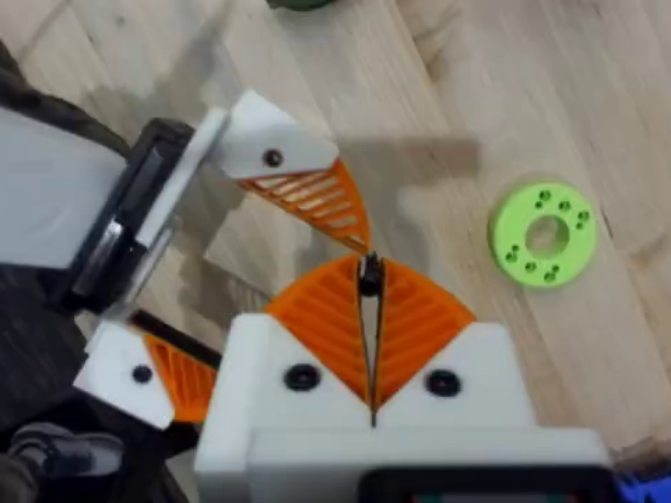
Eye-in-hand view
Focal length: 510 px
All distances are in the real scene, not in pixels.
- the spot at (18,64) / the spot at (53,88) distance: 0.030 meters
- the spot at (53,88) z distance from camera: 0.409 meters
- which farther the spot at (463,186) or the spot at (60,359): The spot at (60,359)
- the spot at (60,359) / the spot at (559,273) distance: 1.360 meters
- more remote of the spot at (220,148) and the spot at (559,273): The spot at (559,273)
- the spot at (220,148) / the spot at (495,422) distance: 0.173 meters
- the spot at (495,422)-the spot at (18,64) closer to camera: The spot at (495,422)
